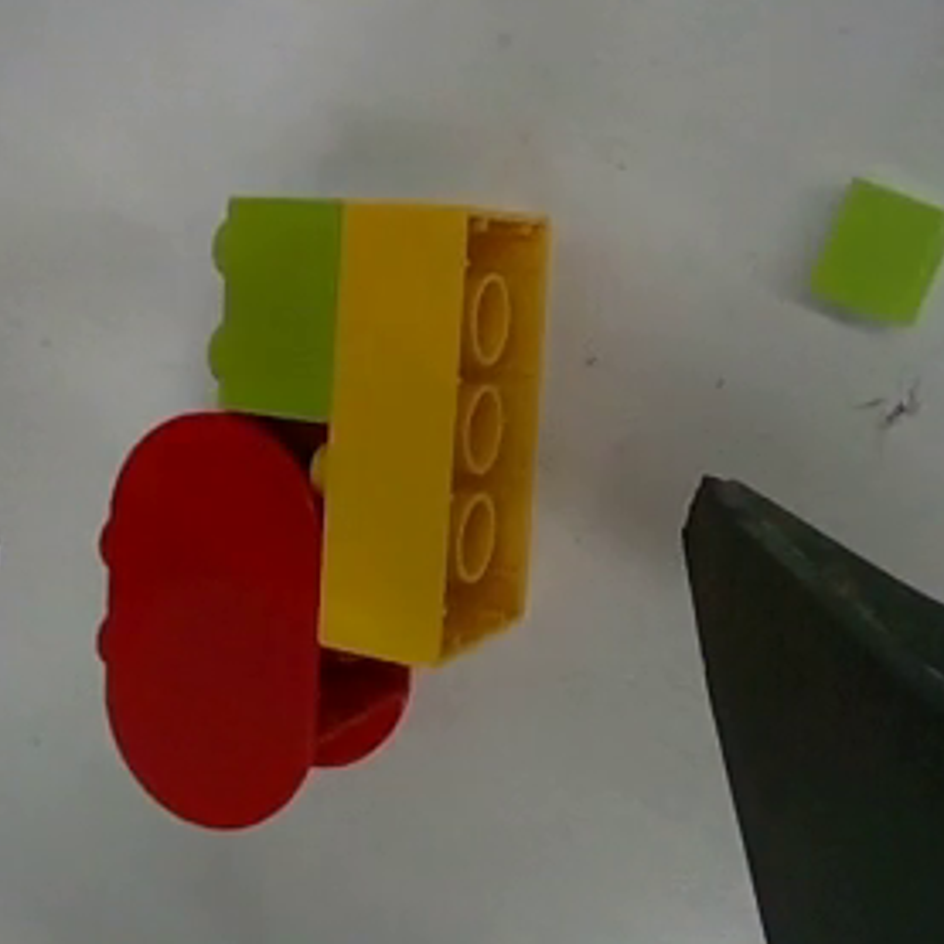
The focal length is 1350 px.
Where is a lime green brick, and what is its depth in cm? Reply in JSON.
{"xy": [887, 247], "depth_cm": 16.9}
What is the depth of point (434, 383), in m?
0.182
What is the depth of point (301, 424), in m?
0.197
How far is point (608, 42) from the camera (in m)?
0.200
